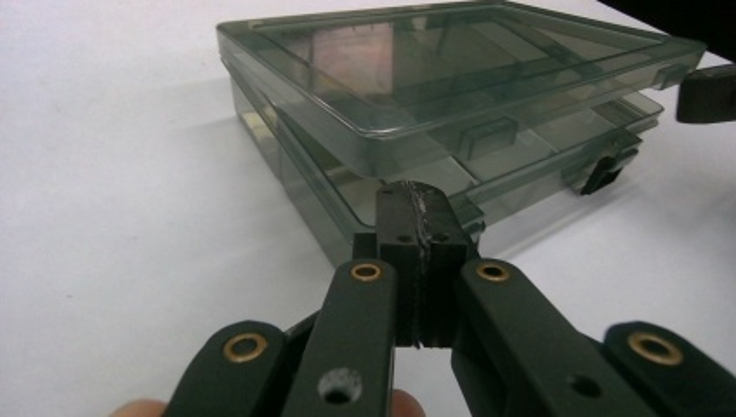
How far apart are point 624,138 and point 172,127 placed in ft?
0.746

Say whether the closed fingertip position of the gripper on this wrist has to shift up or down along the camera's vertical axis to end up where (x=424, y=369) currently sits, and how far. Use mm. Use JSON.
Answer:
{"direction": "down", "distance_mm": 49}

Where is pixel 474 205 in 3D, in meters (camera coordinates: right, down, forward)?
(0.038, -0.001, 0.131)

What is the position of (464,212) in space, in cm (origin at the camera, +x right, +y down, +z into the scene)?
(3.3, 0.2, 12.5)

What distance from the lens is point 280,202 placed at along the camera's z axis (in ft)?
0.555

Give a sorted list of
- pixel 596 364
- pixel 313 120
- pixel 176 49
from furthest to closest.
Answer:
pixel 176 49
pixel 313 120
pixel 596 364

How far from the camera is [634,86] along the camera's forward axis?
0.535 ft

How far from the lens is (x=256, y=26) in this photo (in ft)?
0.605

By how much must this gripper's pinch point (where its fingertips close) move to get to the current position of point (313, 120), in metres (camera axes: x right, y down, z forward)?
(-0.026, -0.031, -0.007)

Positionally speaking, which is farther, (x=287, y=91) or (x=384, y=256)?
(x=287, y=91)

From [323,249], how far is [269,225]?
2.6 cm

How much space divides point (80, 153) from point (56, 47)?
10.5 cm

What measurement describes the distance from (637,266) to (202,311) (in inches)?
7.62

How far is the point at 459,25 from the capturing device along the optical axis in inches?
9.55

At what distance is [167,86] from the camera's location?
21.5 cm

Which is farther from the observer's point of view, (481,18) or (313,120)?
(481,18)

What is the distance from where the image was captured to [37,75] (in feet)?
0.672

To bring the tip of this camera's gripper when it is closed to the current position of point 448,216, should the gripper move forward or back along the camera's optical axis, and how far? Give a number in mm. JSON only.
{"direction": "back", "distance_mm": 21}

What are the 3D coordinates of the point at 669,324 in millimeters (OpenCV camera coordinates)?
(130, 50, 160)

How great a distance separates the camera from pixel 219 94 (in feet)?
0.711

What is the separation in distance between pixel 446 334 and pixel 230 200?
0.119 m

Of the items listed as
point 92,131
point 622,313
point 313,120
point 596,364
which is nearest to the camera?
point 596,364

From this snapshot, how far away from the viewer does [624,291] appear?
0.168 meters

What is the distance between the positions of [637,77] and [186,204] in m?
0.202

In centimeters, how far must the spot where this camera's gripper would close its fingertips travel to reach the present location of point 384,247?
3.3

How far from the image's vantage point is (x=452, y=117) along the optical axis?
100 mm
